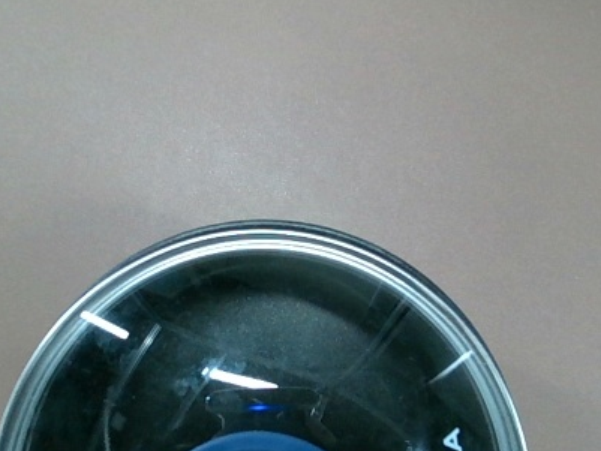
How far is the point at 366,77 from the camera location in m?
0.285

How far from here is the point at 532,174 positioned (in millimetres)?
283

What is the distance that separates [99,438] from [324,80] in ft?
0.618

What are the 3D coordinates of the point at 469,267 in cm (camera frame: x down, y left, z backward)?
(2.0, -8.0, -27.7)

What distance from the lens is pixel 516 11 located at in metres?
0.293

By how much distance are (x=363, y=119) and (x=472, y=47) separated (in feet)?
0.213

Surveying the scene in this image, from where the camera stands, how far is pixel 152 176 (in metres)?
0.274

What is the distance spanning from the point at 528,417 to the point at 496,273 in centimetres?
6.8

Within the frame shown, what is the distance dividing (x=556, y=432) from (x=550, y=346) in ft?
0.130

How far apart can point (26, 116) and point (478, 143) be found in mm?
217

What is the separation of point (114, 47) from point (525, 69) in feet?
0.654

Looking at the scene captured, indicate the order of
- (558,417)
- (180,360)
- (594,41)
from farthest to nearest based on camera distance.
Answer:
(594,41) > (558,417) > (180,360)

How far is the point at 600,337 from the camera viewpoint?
0.904 feet

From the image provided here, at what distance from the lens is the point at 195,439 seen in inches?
6.93

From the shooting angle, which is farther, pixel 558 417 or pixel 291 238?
pixel 558 417

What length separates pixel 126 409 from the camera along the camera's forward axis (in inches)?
7.21

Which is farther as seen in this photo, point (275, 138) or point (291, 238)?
point (275, 138)

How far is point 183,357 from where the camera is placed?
0.189 meters

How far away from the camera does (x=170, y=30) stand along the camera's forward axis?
0.929ft

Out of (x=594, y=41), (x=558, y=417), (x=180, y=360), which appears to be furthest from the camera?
(x=594, y=41)

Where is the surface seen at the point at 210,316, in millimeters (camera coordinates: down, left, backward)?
(31, 30, -192)

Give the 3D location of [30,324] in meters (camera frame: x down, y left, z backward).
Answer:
(0.046, 0.126, -0.263)

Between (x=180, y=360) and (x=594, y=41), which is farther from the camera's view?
(x=594, y=41)
